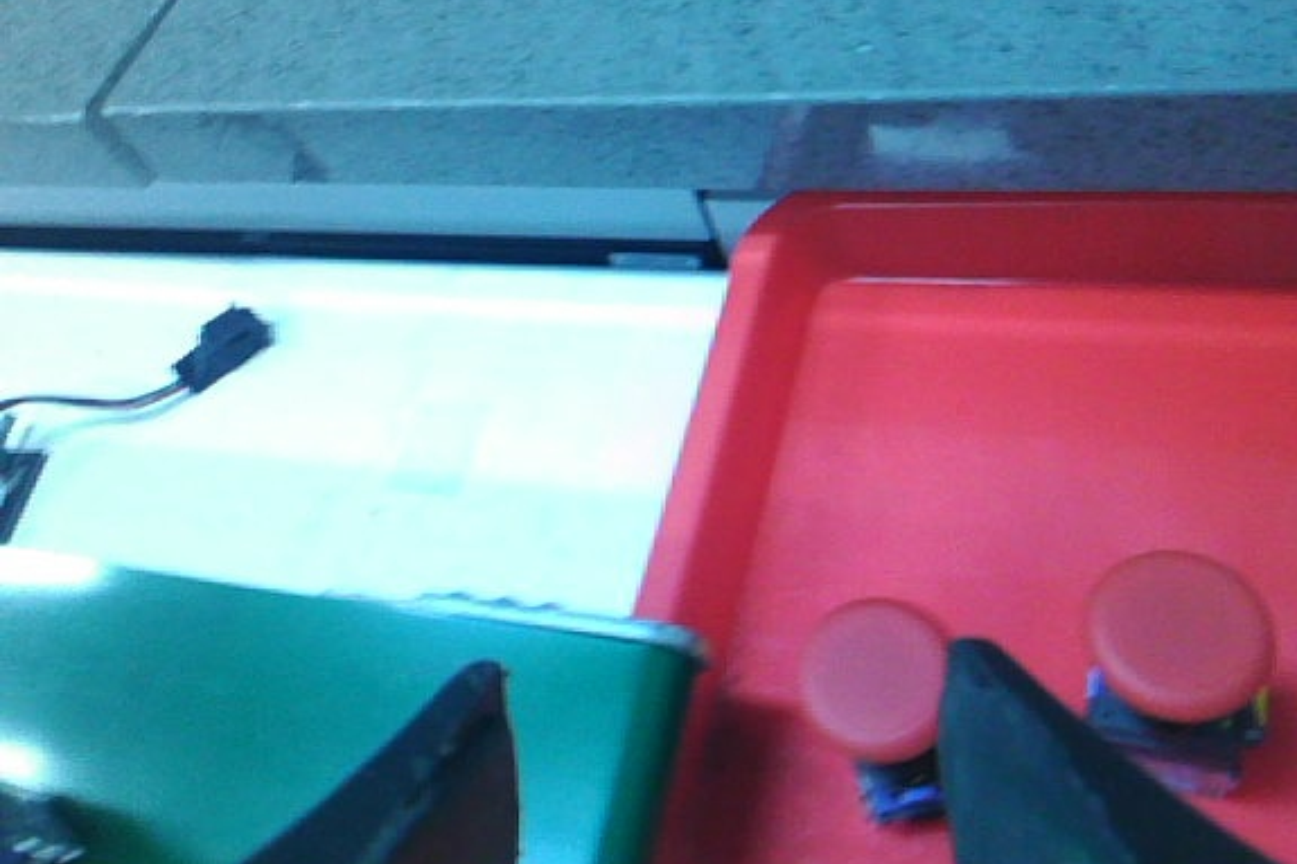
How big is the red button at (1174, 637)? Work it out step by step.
Actual size ≈ 3.6 cm
Opposite edges: (1096, 655), (1267, 617)
Apparent size = sqrt((1267 - 1096)^2 + (655 - 617)^2) = 175 px
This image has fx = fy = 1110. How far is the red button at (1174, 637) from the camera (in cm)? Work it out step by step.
Distance = focal length * actual size / apparent size = 1110 * 3.6 / 175 = 22.8 cm
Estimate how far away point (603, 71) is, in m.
0.36
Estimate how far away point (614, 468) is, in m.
0.40
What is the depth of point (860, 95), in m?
0.32
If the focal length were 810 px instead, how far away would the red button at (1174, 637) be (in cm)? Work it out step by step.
Distance = focal length * actual size / apparent size = 810 * 3.6 / 175 = 16.7 cm
